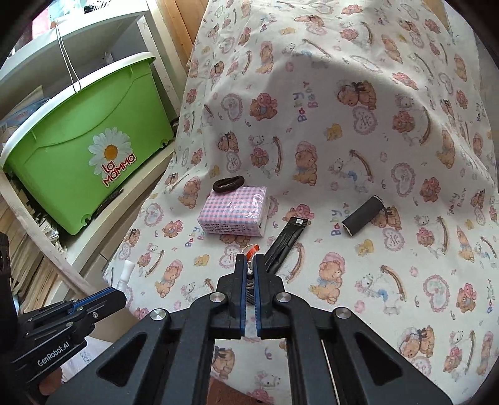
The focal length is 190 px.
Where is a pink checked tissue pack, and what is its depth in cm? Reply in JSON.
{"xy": [234, 215], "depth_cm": 19.7}
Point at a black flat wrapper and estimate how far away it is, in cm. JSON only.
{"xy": [287, 242], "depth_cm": 18.2}
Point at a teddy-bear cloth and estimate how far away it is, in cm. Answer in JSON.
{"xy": [343, 140], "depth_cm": 16.4}
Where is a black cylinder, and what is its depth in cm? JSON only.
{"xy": [361, 216], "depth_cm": 16.6}
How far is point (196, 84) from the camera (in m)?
0.293
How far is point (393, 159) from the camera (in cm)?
14.9
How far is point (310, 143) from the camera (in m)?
0.178
